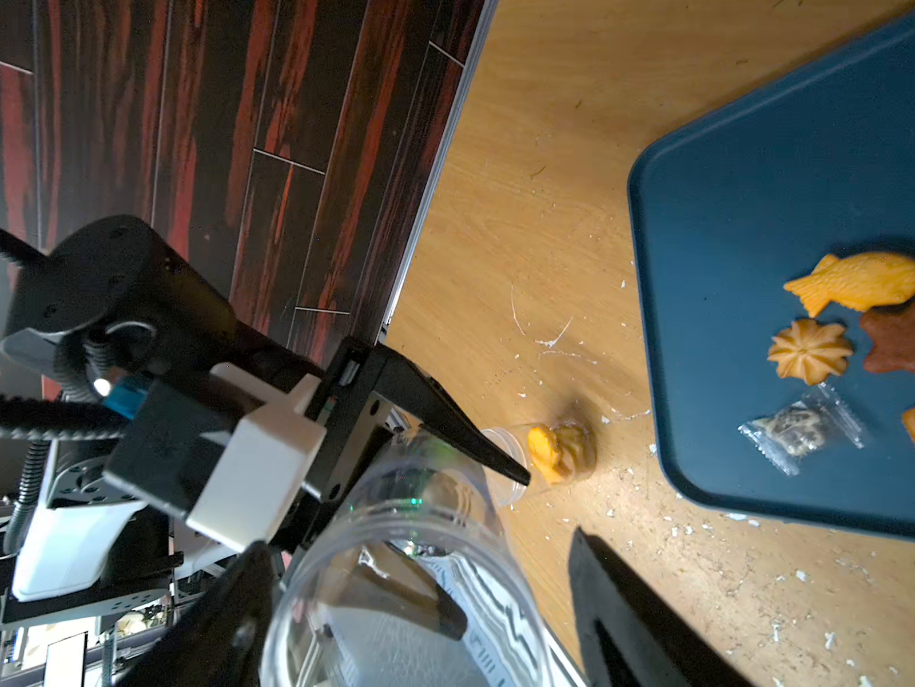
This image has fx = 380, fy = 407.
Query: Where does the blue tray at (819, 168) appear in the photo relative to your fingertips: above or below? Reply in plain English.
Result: In the photo, the blue tray at (819, 168) is above the fingertips.
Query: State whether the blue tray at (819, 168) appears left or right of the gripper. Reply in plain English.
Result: Right!
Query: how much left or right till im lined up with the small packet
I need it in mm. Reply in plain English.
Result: Around 276 millimeters right.
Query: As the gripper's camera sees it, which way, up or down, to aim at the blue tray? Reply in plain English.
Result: Up from the camera's view.
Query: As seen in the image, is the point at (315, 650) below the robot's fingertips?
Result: Yes.
